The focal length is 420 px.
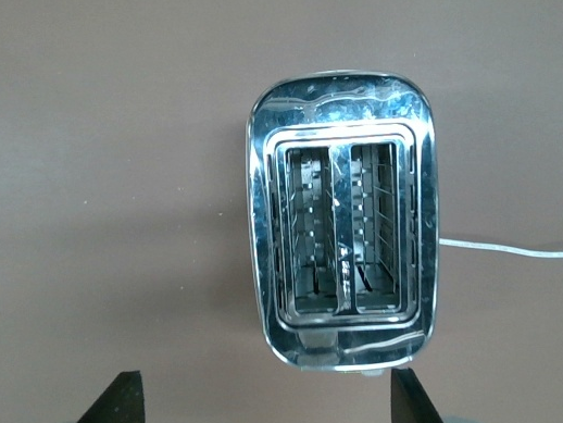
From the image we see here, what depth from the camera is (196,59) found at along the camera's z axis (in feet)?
1.66

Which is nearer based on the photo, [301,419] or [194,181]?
[194,181]

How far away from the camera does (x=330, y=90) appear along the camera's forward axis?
32.8 cm

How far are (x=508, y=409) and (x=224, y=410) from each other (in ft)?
1.25

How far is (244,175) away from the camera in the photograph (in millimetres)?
519

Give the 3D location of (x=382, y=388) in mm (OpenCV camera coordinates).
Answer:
(133, 235, 546)

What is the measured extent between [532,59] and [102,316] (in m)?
0.62

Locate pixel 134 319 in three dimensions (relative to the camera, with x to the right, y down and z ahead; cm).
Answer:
(-19.3, 14.1, 55.2)

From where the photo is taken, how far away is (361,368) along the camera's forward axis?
0.36m

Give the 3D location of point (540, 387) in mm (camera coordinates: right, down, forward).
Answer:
(341, 232, 531)

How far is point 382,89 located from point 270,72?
0.693ft

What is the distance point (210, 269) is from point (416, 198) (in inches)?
11.68

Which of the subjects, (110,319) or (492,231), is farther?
(110,319)

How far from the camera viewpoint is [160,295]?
54.6 centimetres

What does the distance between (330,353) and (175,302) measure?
26.2cm

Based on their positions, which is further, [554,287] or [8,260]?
[8,260]

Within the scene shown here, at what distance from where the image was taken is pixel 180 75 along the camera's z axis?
1.671ft

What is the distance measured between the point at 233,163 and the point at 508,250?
356 mm

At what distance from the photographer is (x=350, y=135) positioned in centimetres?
33.1

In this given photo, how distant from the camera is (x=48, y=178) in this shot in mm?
534

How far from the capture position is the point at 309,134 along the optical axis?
0.33 metres
